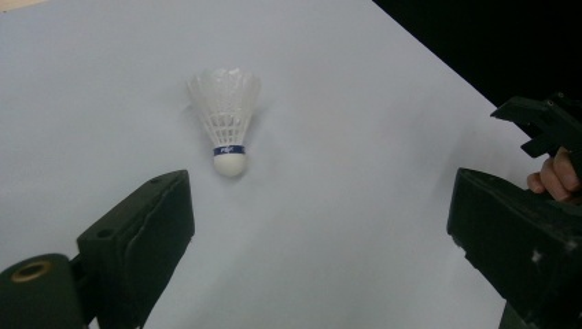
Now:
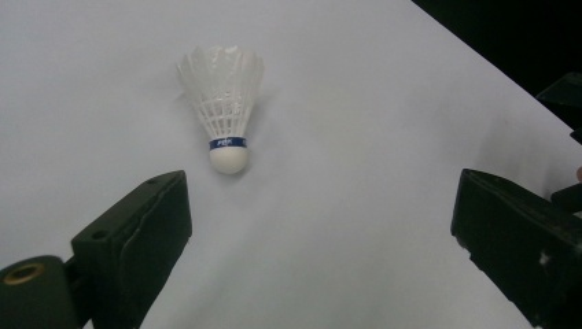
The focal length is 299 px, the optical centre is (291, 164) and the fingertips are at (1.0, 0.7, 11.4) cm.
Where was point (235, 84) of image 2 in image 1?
[236, 100]
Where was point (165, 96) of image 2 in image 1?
[174, 107]
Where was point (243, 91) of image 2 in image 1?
[243, 106]
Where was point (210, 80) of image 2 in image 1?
[215, 97]
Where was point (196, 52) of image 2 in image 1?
[204, 74]
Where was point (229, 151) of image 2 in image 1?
[231, 157]
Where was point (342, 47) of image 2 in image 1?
[330, 63]
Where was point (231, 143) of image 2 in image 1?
[232, 150]
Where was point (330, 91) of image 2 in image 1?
[318, 103]
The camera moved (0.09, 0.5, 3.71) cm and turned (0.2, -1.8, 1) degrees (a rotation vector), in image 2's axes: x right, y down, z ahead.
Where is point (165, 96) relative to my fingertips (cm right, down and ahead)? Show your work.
Match in image 1: (174, 107)
Lens distortion: small
Without the rotation = (174, 107) rotated by (-0.2, 1.8, -1) degrees = (184, 111)
Parallax in x = 184 − 165 = 19 px
Pixels from centre = 184 − 291 = -107 px
Depth = (focal length × move right − pixels from centre × move ahead) ÷ parallax = (299 × 0.09 − (-107) × 3.71) ÷ 19 = (26.91 − (-396.97)) ÷ 19 = 423.88 ÷ 19 = 22.3 cm
Right of the camera = (x − centre x) × depth ÷ focal length = (165 − 291) × 22.3 ÷ 299 = -9.4 cm
Down from the camera = (y − centre y) × depth ÷ focal length = (96 − 164) × 22.3 ÷ 299 = -5.1 cm
Offset = (right, down, depth) − fingertips = (-9.4, -5.1, 22.3) − (1.0, 0.7, 11.4) = (-10.4, -5.8, 10.9) cm
If I closed now, would that point be between the fingertips? no
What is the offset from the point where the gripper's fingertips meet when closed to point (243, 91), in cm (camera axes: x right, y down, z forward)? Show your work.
Match in image 1: (243, 106)
Lens distortion: small
Without the rotation = (243, 106) rotated by (-0.2, 1.8, -1) degrees = (252, 108)
Parallax in y = 108 − 91 = 17 px
Pixels from centre = 108 − 164 = -56 px
Depth = (focal length × move down − pixels from centre × move ahead) ÷ parallax = (299 × 0.5 − (-56) × 3.71) ÷ 17 = (149.5 − (-207.76)) ÷ 17 = 357.26 ÷ 17 = 21.0 cm
Right of the camera = (x − centre x) × depth ÷ focal length = (243 − 291) × 21.0 ÷ 299 = -3.4 cm
Down from the camera = (y − centre y) × depth ÷ focal length = (91 − 164) × 21.0 ÷ 299 = -5.1 cm
Offset = (right, down, depth) − fingertips = (-3.4, -5.1, 21.0) − (1.0, 0.7, 11.4) = (-4.4, -5.8, 9.6) cm
If I closed now, would that point be between the fingertips? no
